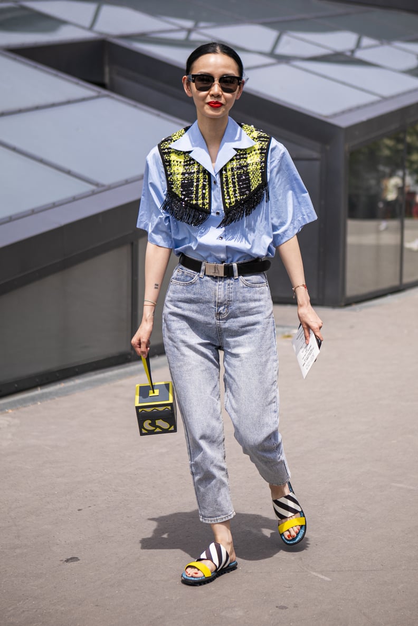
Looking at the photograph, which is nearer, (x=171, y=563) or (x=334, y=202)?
(x=171, y=563)

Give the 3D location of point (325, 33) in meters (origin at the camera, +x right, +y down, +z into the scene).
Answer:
(1.79, -4.28, 13.03)

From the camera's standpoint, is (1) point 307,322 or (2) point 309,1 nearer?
(1) point 307,322

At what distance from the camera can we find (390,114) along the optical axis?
1034 cm

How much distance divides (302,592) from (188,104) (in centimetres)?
822

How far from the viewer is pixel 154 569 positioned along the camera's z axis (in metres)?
3.58

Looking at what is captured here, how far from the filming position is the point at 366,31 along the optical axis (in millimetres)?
13625

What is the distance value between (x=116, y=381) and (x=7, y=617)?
3.59 m

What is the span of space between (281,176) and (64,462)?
7.50 ft

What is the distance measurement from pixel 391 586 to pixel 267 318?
46.1 inches

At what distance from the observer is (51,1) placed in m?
12.4

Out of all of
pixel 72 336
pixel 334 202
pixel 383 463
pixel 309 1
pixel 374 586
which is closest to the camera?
pixel 374 586

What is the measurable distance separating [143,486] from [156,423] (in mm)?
1031

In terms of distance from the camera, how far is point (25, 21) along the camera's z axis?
1147 centimetres

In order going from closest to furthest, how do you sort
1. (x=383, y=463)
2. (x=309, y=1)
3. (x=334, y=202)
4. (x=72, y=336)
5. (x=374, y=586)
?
(x=374, y=586) → (x=383, y=463) → (x=72, y=336) → (x=334, y=202) → (x=309, y=1)

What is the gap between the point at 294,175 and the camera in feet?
11.7

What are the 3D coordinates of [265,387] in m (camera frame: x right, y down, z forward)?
(0.23, 0.30, 3.47)

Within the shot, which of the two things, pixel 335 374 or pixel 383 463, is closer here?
pixel 383 463

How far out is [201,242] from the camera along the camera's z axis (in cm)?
341

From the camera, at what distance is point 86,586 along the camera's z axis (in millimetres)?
3416

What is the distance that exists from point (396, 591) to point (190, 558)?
891 millimetres

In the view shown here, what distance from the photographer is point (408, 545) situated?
375cm

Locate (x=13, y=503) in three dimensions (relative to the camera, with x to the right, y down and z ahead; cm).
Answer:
(-99, 97, 431)
